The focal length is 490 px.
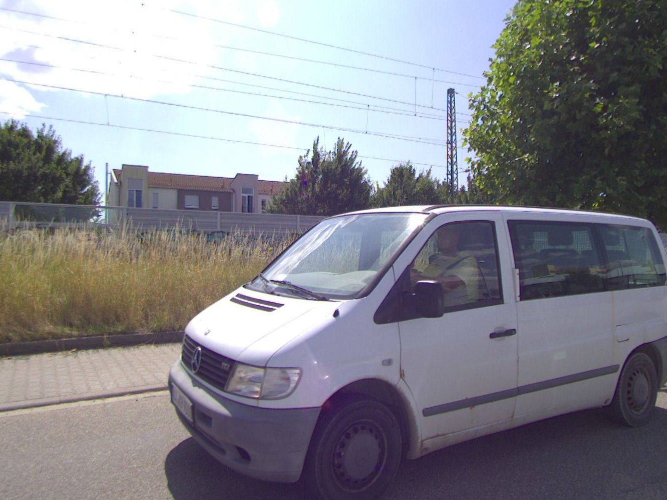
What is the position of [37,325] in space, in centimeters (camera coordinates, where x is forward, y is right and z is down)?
(683, -421, 104)

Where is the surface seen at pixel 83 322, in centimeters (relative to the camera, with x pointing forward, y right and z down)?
(729, -379, 106)

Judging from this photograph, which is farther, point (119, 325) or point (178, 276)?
point (178, 276)

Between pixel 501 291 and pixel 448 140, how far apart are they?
3336 centimetres

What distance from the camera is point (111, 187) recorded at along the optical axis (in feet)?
147

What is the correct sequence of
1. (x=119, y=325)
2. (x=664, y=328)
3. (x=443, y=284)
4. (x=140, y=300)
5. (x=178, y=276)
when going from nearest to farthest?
1. (x=443, y=284)
2. (x=664, y=328)
3. (x=119, y=325)
4. (x=140, y=300)
5. (x=178, y=276)

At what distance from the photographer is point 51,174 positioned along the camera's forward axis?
86.3 ft

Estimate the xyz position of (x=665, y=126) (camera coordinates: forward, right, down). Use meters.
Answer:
(10.77, 7.07, -2.54)

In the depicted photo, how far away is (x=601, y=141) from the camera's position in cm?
1086

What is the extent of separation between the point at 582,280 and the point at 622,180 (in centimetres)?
771

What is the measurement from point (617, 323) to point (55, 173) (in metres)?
28.9

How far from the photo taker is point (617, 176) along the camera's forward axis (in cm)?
1061

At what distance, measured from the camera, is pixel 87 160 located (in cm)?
2845

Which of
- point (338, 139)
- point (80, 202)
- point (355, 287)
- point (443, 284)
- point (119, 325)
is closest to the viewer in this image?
point (443, 284)

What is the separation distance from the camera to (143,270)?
28.4ft

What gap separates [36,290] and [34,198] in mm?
20751

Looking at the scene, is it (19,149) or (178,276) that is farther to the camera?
(19,149)

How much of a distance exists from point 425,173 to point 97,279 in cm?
3273

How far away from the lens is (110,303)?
302 inches

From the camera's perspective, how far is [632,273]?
16.7 ft

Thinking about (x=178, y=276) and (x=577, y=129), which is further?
(x=577, y=129)

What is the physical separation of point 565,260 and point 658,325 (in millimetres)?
1432

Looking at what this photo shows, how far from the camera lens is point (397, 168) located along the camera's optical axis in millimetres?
39640
